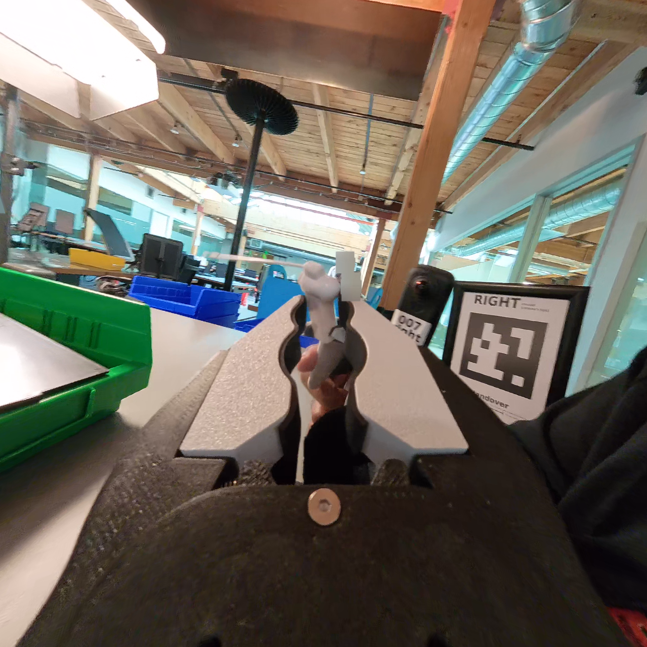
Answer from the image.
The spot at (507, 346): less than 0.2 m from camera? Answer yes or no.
No
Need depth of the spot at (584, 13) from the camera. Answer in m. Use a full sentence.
The spot at (584, 13) is at a depth of 1.555 m.
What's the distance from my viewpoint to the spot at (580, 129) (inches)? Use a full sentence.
Looking through the camera, the spot at (580, 129) is about 89.0 in away.
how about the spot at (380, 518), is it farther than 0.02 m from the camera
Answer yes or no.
Yes
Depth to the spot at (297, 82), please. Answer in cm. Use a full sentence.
Relative to the camera, the spot at (297, 82) sits at a depth of 322.7 cm.
